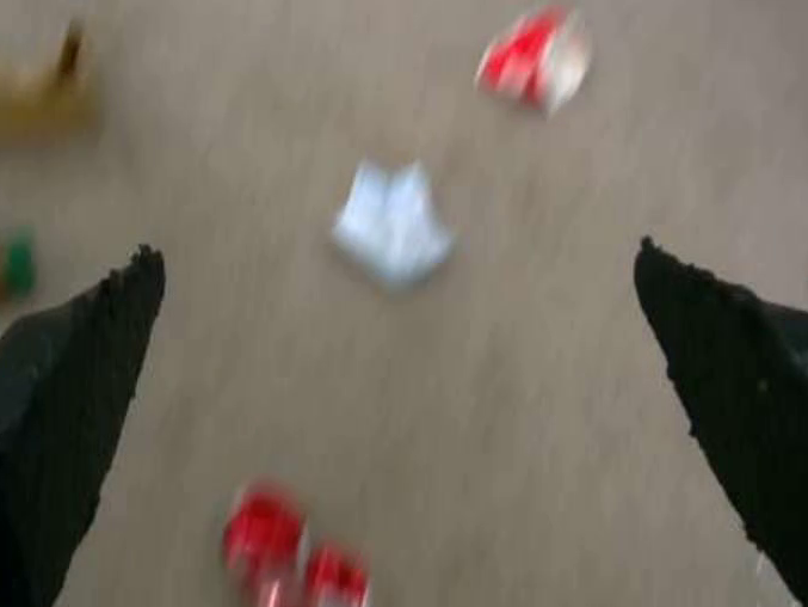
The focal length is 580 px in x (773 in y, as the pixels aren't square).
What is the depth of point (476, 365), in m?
0.58
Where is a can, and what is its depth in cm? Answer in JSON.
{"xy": [296, 566], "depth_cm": 42.4}
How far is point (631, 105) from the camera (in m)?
0.80
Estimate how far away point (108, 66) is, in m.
0.69
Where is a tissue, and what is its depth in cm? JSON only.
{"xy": [392, 226], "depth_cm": 62.3}
